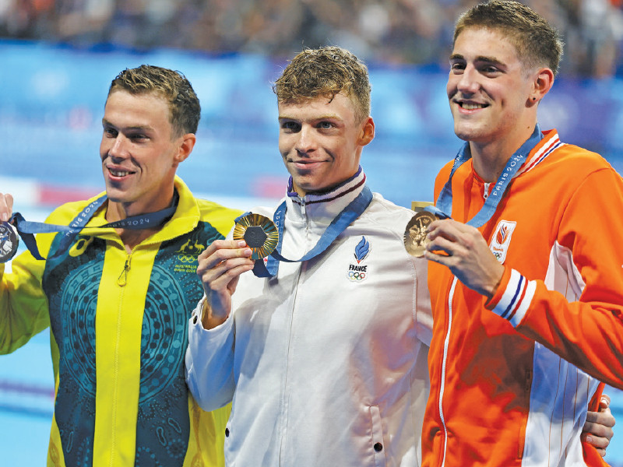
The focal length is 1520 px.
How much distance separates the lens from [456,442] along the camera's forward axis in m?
4.17

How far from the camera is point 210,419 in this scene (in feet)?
17.8

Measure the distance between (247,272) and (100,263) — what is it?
78cm

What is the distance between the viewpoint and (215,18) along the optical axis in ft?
77.0

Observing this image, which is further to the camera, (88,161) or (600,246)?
(88,161)

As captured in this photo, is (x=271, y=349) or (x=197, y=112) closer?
(x=271, y=349)

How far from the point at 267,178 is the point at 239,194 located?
1.17 m

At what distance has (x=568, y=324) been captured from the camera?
363 cm

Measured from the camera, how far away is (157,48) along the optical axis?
22859 mm

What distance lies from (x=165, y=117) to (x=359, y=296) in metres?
1.37

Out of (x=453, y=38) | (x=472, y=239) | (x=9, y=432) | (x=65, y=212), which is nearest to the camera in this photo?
(x=472, y=239)

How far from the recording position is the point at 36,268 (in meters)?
5.69

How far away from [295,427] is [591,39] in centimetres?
1613

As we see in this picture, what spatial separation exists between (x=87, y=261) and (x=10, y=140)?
17.5 metres

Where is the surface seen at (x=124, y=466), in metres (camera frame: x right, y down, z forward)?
(-0.64, 0.80, 5.24)

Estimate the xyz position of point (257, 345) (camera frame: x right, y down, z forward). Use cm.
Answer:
(-17, 35, 473)

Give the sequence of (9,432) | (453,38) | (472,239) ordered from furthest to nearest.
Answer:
(9,432)
(453,38)
(472,239)

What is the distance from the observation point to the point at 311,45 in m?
21.6

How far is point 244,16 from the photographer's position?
2317 cm

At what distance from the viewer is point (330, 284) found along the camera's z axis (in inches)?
182

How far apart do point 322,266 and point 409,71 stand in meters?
15.9

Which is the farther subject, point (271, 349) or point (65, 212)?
point (65, 212)

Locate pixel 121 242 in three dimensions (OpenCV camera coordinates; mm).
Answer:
(-688, 32, 5500)
